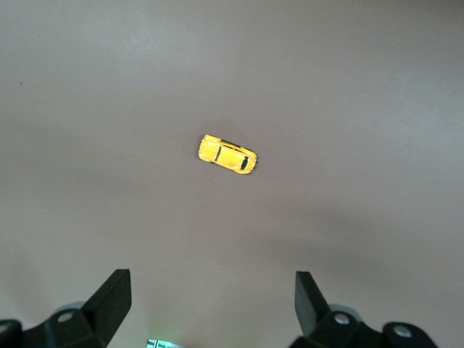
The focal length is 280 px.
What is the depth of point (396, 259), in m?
0.554
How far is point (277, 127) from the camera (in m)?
0.519
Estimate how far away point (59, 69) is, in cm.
51.9
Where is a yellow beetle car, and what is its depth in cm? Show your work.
Location: (234, 157)
Opposite edges: (200, 145), (255, 165)
Size in the image = √((255 − 200)² + (165 − 145)²) = 59 px
Physical size ≈ 10.6 cm
Distance = focal length × physical size ÷ size in the image = 280 × 10.6 ÷ 59 = 50.3 cm
